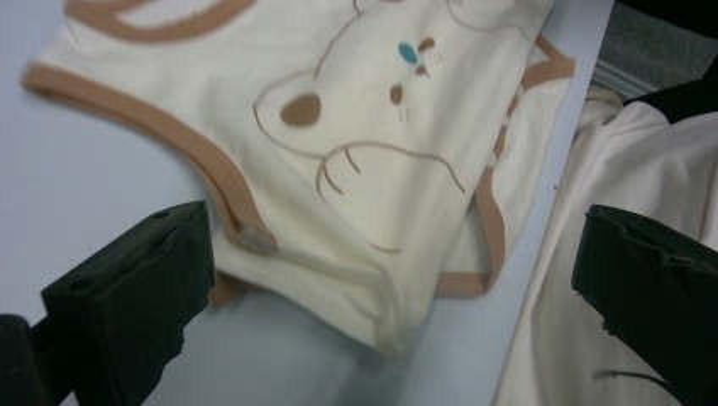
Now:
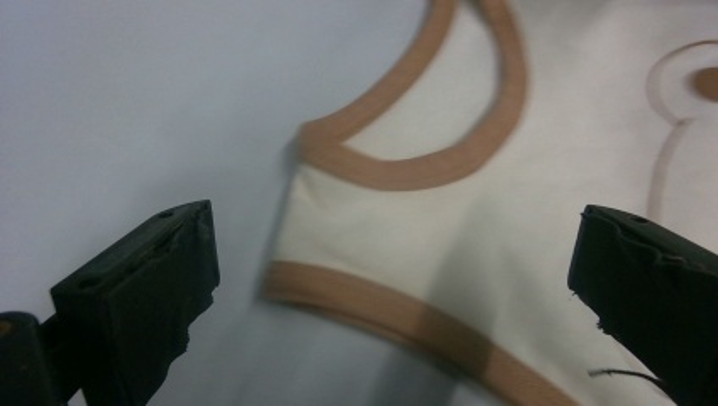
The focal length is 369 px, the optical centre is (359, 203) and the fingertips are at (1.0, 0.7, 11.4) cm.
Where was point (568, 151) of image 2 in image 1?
[278, 27]
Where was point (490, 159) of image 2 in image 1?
[214, 30]
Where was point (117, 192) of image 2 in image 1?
out of view
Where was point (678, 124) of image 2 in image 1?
[359, 14]
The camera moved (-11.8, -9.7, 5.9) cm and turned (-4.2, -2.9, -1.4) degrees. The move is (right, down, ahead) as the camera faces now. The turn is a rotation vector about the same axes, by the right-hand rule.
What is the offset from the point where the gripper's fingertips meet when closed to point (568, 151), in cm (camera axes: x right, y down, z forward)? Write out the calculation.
Match in image 1: (278, 27)
Lens distortion: small
Without the rotation = (278, 27) rotated by (4.2, 2.9, 1.4) degrees = (299, -7)
Disparity in x = 299 − 568 = -269 px
Pixels from centre = 299 − 359 = -60 px
Depth = (focal length × move right − pixels from centre × move ahead) ÷ disparity = (369 × (-11.8) − (-60) × 5.9) ÷ (-269) = (-4354.2 − (-354)) ÷ (-269) = -4000.2 ÷ (-269) = 14.9 cm
Right of the camera = (x − centre x) × depth ÷ focal length = (568 − 359) × 14.9 ÷ 369 = 8.4 cm
Down from the camera = (y − centre y) × depth ÷ focal length = (151 − 203) × 14.9 ÷ 369 = -2.1 cm
From the fingertips = (right, down, depth) − fingertips = (8.4, -2.1, 14.9) − (1.0, 0.7, 11.4) = (7.4, -2.8, 3.5) cm
Would closing now pinch that exact spot? no
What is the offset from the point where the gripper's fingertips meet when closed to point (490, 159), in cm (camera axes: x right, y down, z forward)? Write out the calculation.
Match in image 1: (214, 30)
Lens distortion: small
Without the rotation = (214, 30) rotated by (4.2, 2.9, 1.4) degrees = (235, -4)
Disparity in x = 235 − 490 = -255 px
Pixels from centre = 235 − 359 = -124 px
Depth = (focal length × move right − pixels from centre × move ahead) ÷ disparity = (369 × (-11.8) − (-124) × 5.9) ÷ (-255) = (-4354.2 − (-731.6)) ÷ (-255) = -3622.6 ÷ (-255) = 14.2 cm
Right of the camera = (x − centre x) × depth ÷ focal length = (490 − 359) × 14.2 ÷ 369 = 5.0 cm
Down from the camera = (y − centre y) × depth ÷ focal length = (159 − 203) × 14.2 ÷ 369 = -1.7 cm
From the fingertips = (right, down, depth) − fingertips = (5.0, -1.7, 14.2) − (1.0, 0.7, 11.4) = (4.0, -2.4, 2.8) cm
Would closing now pinch that exact spot? no
